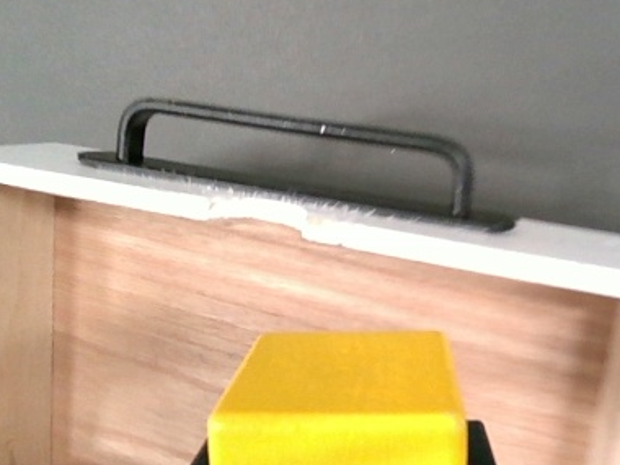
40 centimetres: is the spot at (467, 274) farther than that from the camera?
no
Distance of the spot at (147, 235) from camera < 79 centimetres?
yes
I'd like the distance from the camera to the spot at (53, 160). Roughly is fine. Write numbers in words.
thirty-two centimetres
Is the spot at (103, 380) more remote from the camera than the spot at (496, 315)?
yes
